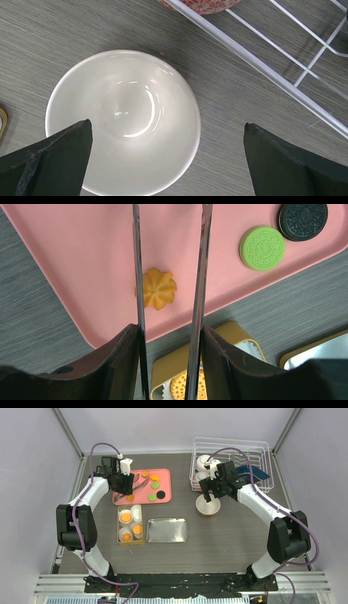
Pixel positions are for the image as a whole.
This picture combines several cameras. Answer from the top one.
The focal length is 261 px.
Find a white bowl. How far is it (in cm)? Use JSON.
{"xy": [124, 110], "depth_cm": 24.9}
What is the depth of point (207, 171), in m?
0.27
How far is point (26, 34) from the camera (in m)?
0.24
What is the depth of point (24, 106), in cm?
25.1
